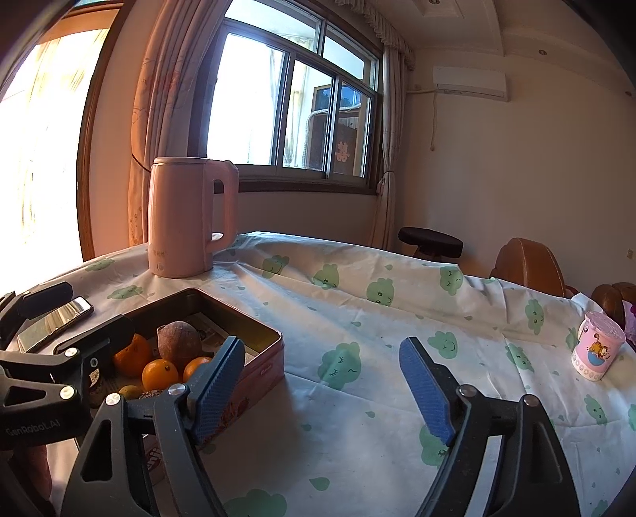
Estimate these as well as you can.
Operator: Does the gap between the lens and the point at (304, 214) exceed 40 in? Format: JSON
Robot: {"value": true}
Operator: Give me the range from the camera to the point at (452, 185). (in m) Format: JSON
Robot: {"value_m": 2.056}
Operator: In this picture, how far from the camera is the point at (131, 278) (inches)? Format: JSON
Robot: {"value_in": 14.2}
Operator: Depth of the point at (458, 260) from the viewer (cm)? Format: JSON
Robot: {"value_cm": 219.9}
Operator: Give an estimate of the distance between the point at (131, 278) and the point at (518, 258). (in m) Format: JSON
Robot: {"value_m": 1.671}
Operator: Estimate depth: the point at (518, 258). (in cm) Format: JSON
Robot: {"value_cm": 107.7}
